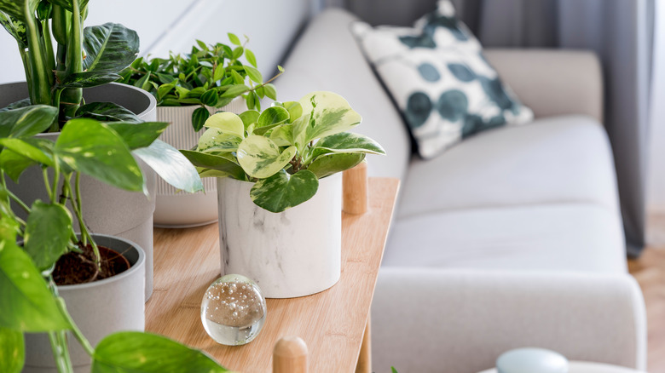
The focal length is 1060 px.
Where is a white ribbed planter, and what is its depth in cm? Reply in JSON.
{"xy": [172, 197], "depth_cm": 144.9}
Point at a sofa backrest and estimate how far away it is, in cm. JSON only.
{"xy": [349, 81], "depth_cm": 303.1}
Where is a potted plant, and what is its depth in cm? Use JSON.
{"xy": [283, 189], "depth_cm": 123.1}
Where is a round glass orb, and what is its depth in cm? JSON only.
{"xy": [233, 310], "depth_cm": 119.0}
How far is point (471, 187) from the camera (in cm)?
303.4
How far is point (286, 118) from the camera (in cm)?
127.7
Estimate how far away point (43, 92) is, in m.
1.15
